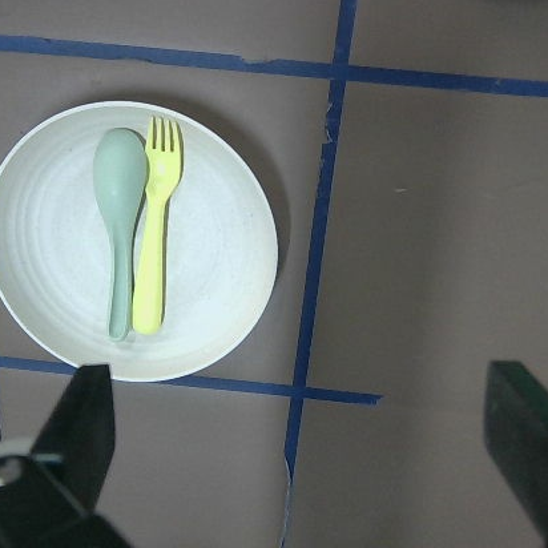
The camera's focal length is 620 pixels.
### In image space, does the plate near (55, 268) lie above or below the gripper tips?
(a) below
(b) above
(b) above

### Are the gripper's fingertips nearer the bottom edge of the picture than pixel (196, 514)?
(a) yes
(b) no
(b) no

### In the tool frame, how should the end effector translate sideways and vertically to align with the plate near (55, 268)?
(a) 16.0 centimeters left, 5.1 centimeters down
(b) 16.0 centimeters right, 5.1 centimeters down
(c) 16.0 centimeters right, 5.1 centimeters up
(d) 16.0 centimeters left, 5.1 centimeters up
(a) 16.0 centimeters left, 5.1 centimeters down

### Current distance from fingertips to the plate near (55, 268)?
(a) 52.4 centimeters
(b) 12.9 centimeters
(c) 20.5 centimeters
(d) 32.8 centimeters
(d) 32.8 centimeters

